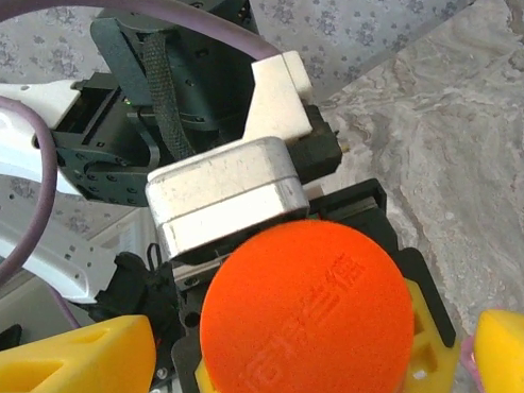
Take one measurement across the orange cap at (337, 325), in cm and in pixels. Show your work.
Real size ≈ 4.7 cm
Endpoints: (201, 325), (412, 325)
Size in pixels = 412 − 201 = 211 px
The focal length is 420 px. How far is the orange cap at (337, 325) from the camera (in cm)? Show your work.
Distance = focal length × real size ÷ size in pixels = 420 × 4.7 ÷ 211 = 9.4 cm
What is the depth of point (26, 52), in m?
0.62
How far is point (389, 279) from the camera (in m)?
0.10
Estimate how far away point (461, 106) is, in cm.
61.9
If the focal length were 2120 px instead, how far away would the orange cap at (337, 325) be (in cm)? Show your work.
Distance = focal length × real size ÷ size in pixels = 2120 × 4.7 ÷ 211 = 47.2 cm
